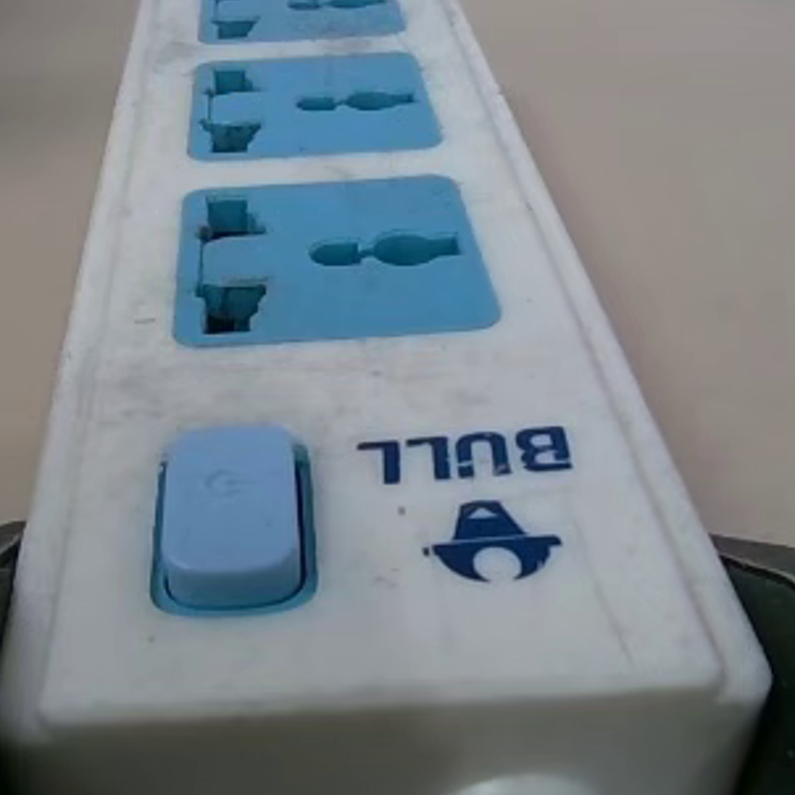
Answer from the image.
Suppose the frame were flipped horizontally; would the power strip @ (377, 609) then be leftward of the small blue switch @ (232, 543)?
a: yes b: no
-> a
Which side edge of the frame is the small blue switch @ (232, 543) farthest from: left or right?
a: right b: left
-> a
Which would you need a bigger bag to carry, the power strip @ (377, 609) or the small blue switch @ (232, 543)?
a: the power strip b: the small blue switch
-> a
If your backpack had only a little room left, which would be harder to squeeze in: the small blue switch @ (232, 543) or the power strip @ (377, 609)?
a: the power strip b: the small blue switch
-> a
